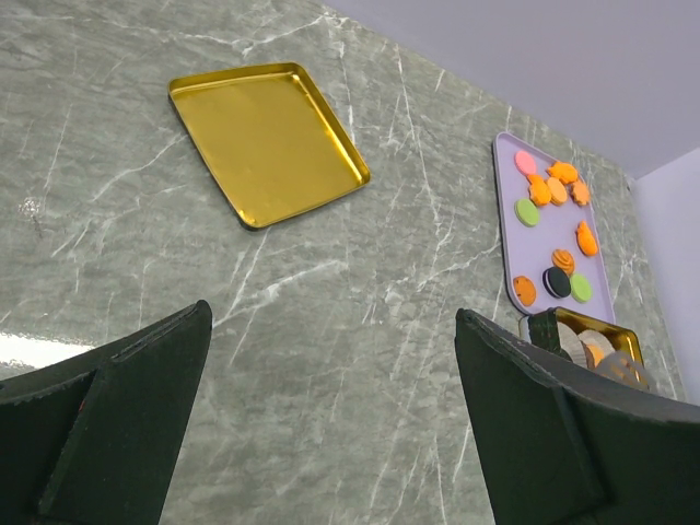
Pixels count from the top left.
Compare the spot at <226, 189> with the spot at <618, 193>: which one is closer to the camera?
The spot at <226, 189>

depth check: the spot at <556, 342> beyond the spot at <59, 264>? True or false?
True

I want to know how far the spot at <59, 264> is from the spot at <152, 395>.
284 millimetres

Work out how far the spot at <119, 82> is from the camera's viewpoint.
407 millimetres

Looking at this photo, what's the depth of the spot at <152, 395>?
106 millimetres

